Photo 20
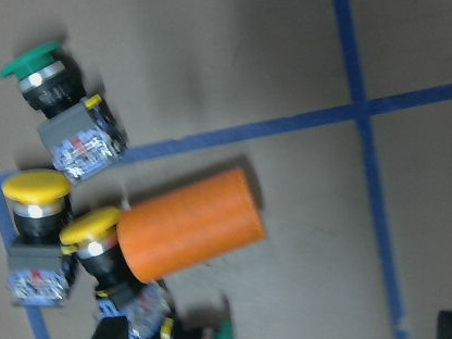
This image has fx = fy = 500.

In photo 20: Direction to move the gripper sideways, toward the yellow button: left.
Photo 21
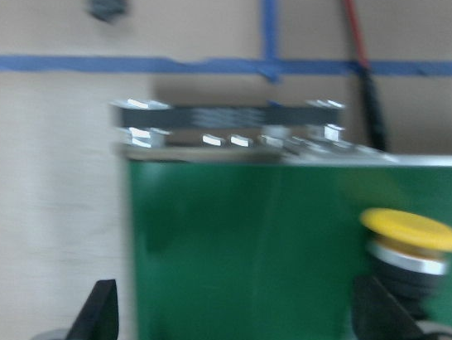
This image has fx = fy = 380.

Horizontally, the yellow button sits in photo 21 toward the right.
